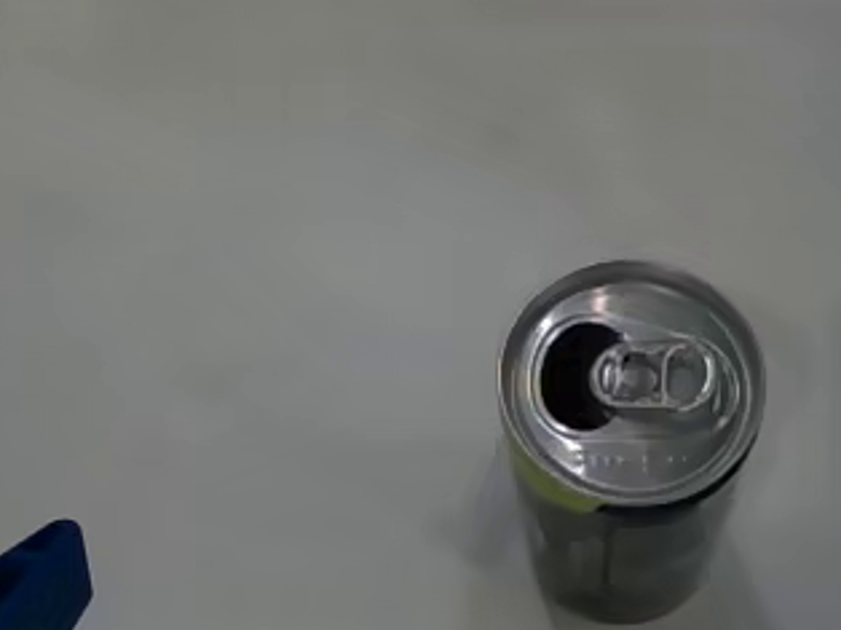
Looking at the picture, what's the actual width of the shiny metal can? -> 4.8 cm
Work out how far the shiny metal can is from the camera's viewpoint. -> 20.3 cm
